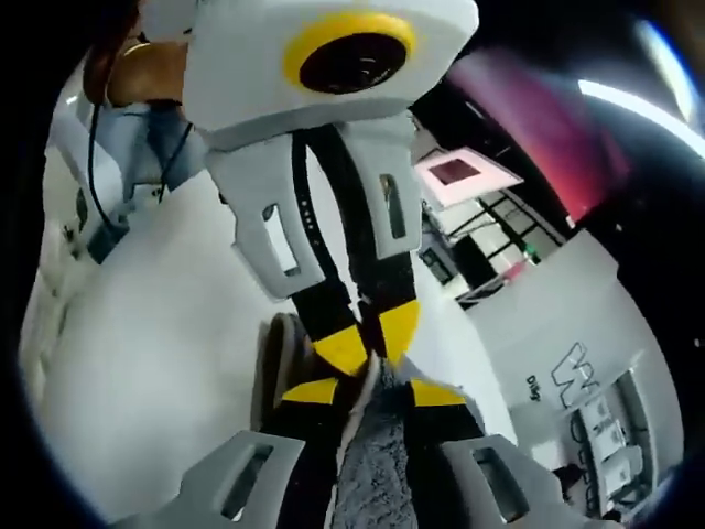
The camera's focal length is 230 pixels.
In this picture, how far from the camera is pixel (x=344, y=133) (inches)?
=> Roughly 2.9 inches.
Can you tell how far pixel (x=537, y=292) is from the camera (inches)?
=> Roughly 86.4 inches.
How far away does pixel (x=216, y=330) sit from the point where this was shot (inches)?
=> Roughly 4.6 inches.
